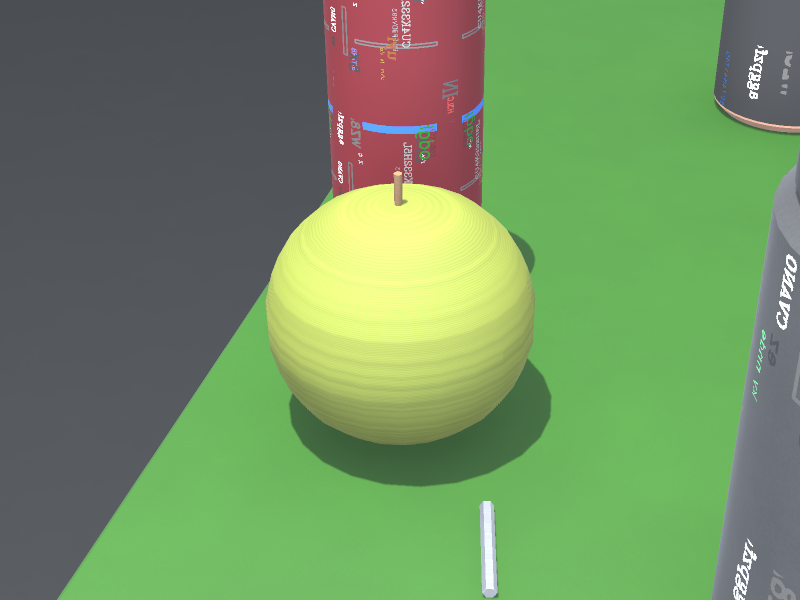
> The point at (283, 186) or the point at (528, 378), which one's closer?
point at (528, 378)
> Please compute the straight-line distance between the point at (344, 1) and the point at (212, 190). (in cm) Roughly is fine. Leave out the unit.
146
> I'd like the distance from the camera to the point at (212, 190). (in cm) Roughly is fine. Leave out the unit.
185
